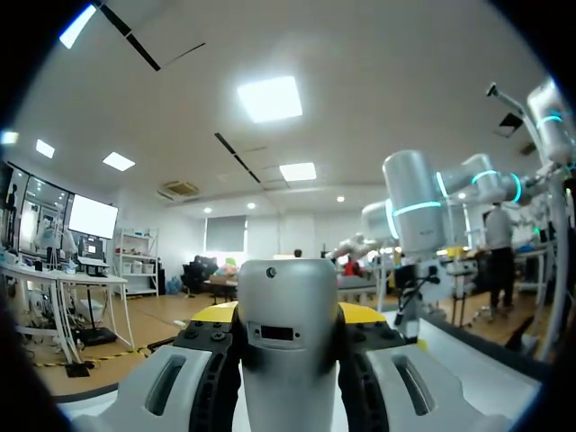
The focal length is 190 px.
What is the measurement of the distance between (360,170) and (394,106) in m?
1.724

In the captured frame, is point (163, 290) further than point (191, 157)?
Yes

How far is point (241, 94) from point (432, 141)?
2843 mm

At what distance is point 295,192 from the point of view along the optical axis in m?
4.235

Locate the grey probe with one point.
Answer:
[289,324]

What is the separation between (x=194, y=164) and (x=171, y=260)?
10.387 feet

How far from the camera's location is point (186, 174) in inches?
127.20

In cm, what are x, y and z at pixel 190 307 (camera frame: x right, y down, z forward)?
(-206.0, 171.6, 318.3)

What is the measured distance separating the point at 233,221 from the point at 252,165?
2.586 meters

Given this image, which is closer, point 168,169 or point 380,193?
point 168,169

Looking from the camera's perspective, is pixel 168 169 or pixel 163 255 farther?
pixel 163 255

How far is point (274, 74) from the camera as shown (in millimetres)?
1445

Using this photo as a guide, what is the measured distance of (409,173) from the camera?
287 mm

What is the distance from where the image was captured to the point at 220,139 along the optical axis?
92.36 inches

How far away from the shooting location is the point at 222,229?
17.508ft

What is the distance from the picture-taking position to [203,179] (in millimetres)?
3538

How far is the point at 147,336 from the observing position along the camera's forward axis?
4.825 ft

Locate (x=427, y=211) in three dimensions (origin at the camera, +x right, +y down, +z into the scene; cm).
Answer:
(23.0, -1.8, 26.4)
